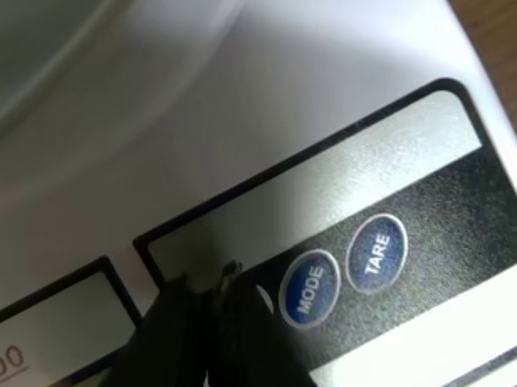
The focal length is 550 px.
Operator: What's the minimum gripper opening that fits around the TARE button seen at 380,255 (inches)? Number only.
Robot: 0.4
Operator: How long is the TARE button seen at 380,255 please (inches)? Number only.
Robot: 0.6
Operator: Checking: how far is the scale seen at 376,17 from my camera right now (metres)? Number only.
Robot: 0.102
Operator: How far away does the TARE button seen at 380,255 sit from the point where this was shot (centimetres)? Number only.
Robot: 10.4
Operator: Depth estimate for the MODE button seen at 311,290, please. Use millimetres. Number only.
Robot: 104
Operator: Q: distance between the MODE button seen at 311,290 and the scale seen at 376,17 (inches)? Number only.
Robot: 2.1
